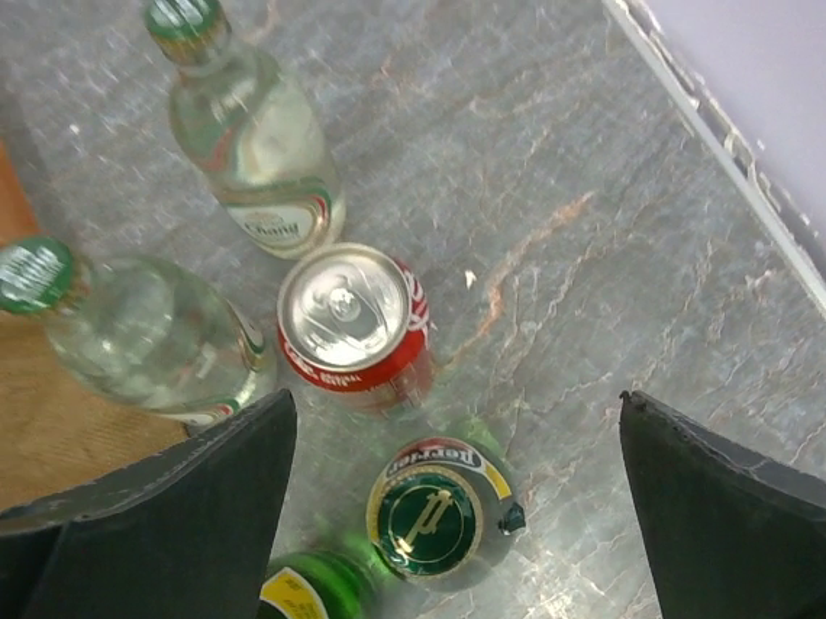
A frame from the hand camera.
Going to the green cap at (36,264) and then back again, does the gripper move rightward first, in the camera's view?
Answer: no
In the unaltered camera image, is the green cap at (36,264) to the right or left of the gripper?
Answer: left
